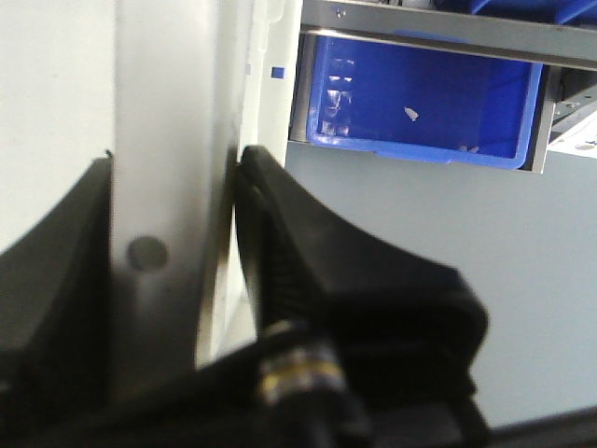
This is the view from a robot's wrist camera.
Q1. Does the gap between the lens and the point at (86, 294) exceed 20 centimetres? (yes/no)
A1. no

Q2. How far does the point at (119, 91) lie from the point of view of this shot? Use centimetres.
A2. approximately 8.2 centimetres

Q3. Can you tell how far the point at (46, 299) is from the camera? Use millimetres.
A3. approximately 66 millimetres

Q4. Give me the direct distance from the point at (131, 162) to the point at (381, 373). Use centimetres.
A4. approximately 5.5 centimetres

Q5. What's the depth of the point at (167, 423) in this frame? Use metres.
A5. approximately 0.056 metres

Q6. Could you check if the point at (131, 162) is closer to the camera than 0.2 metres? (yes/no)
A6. yes

